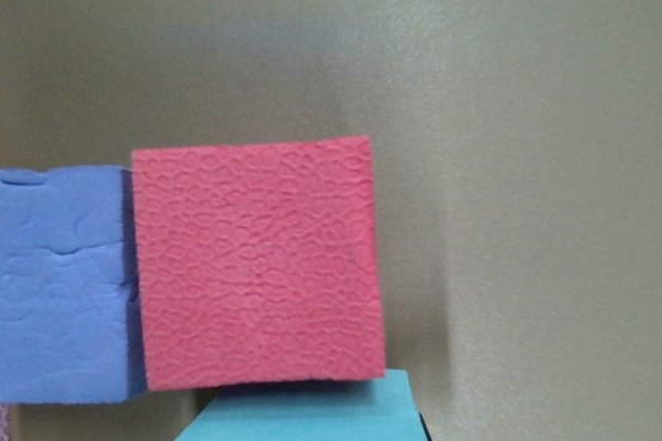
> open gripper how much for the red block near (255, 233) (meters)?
Probably around 0.061 meters.
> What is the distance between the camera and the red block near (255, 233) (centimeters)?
About 12.2 centimeters from the camera.
